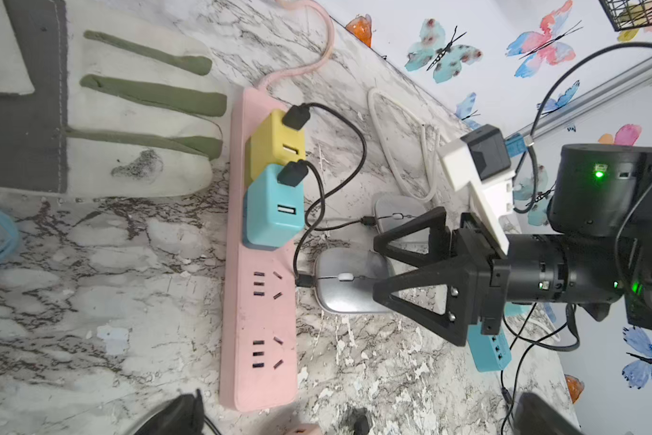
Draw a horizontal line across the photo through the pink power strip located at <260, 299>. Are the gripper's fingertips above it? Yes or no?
no
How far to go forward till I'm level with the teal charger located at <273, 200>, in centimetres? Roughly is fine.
~12 centimetres
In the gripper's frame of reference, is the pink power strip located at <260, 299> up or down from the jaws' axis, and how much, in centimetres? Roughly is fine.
down by 5 centimetres
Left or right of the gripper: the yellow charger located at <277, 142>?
left
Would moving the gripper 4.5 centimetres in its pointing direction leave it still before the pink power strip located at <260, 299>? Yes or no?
yes
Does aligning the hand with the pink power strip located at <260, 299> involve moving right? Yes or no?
no
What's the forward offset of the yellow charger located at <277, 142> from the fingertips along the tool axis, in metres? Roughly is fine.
~0.15 metres
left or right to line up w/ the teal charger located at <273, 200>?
left
